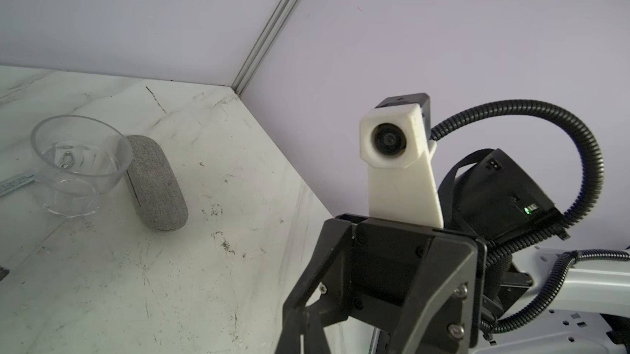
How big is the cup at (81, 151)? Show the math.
Real span ≈ 10.9 cm
Edges: (79, 116), (86, 214)
Span in pixels = √((86 − 79)² + (214 − 116)²) = 98 px
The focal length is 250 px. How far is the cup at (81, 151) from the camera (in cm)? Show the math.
Distance = focal length × real span ÷ span in pixels = 250 × 10.9 ÷ 98 = 27.8 cm
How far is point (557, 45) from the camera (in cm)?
48.8
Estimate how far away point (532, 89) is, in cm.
52.1
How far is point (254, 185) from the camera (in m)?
0.56
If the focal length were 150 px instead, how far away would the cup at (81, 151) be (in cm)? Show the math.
Distance = focal length × real span ÷ span in pixels = 150 × 10.9 ÷ 98 = 16.7 cm
